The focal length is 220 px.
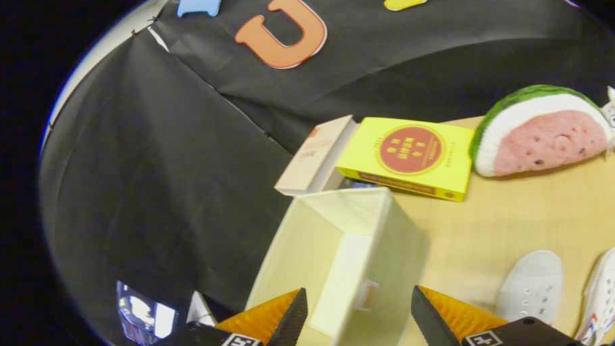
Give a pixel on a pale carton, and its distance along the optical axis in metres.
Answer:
(316, 153), 0.512 metres

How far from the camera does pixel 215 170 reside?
84.2 cm

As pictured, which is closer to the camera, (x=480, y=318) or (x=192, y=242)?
(x=480, y=318)

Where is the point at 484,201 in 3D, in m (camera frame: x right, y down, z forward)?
(0.292, 0.048, 0.272)

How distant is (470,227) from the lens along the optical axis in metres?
0.264

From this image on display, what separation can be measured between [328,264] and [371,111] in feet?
1.630

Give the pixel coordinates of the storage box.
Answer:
(356,264)

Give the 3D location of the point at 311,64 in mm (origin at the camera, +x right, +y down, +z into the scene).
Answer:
(-10, -369, 568)

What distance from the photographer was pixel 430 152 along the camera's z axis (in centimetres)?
34.1

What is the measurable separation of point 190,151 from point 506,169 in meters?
0.972

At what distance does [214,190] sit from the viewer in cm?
84.3

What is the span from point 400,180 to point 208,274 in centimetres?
92.9

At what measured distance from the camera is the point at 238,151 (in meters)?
0.882

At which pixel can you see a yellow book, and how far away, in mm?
(410, 157), 355 mm

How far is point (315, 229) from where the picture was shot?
1.269ft

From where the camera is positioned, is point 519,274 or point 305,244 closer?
point 519,274

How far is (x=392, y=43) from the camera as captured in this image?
404 millimetres

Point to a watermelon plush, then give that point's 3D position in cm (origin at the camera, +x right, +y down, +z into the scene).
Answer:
[541, 133], at (31.9, -8.4, 16.3)

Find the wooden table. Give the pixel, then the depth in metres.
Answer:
(531, 217), 0.185 metres

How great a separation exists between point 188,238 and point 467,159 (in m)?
0.988

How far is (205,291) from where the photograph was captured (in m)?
0.790

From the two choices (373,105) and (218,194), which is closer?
(373,105)
